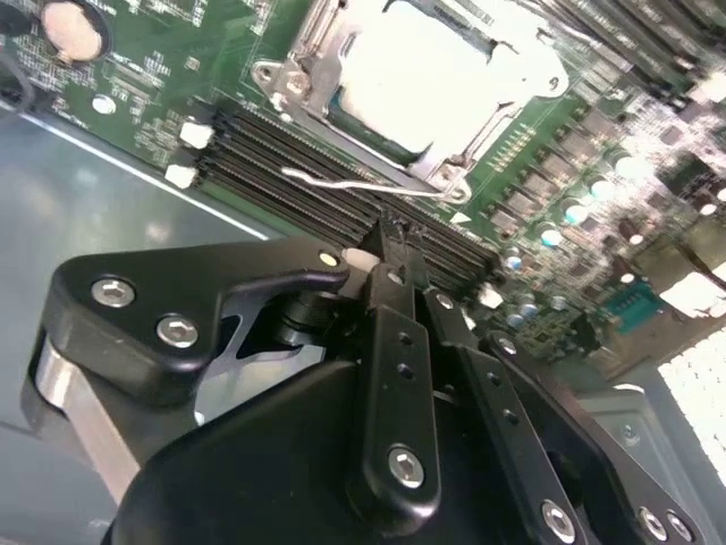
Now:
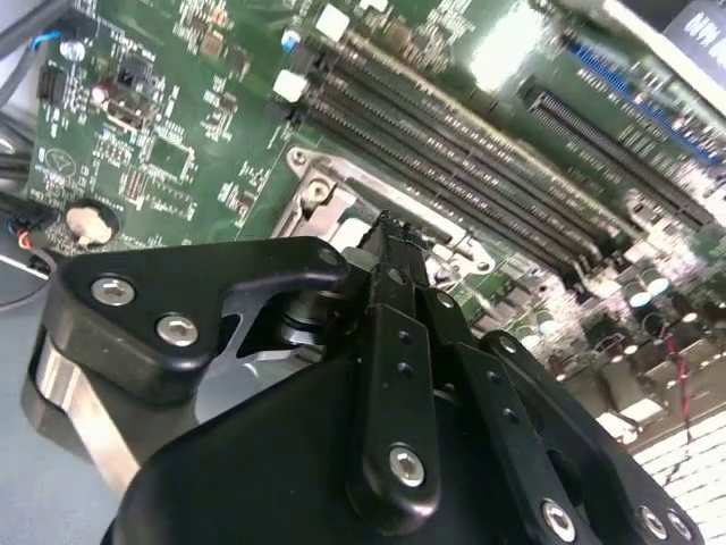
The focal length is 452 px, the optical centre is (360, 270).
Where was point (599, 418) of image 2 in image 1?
[687, 282]
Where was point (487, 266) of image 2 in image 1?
[559, 81]
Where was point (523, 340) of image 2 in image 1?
[596, 187]
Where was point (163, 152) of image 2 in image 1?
out of view
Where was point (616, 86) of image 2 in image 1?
out of view
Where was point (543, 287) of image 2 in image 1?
[623, 116]
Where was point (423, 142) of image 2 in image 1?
out of view
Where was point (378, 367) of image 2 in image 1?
on the gripper
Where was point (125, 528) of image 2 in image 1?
on the gripper
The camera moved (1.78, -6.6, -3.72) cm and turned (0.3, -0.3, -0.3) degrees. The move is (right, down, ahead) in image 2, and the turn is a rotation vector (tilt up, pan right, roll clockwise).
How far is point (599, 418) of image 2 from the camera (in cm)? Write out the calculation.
In image 1: (687, 282)
Lens distortion: small
Corrected for the turn = (687, 282) rotated by (-0.3, 0.3, 0.3) degrees = (691, 286)
Shift in y = 286 − 418 = -132 px
Pixels from centre = 286 − 270 = 16 px
Depth = (focal length × move down − pixels from centre × move ahead) ÷ shift = (452 × (-6.6) − 16 × (-3.72)) ÷ (-132) = (-2983.2 − (-59.52)) ÷ (-132) = -2923.68 ÷ (-132) = 22.1 cm
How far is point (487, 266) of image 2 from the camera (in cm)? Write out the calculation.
In image 1: (559, 81)
Lens distortion: small
Corrected for the turn = (559, 81) rotated by (-0.3, 0.3, 0.3) degrees = (562, 84)
Shift in y = 84 − 266 = -182 px
Pixels from centre = 84 − 270 = -186 px
Depth = (focal length × move down − pixels from centre × move ahead) ÷ shift = (452 × (-6.6) − (-186) × (-3.72)) ÷ (-182) = (-2983.2 − 691.92) ÷ (-182) = -3675.12 ÷ (-182) = 20.2 cm
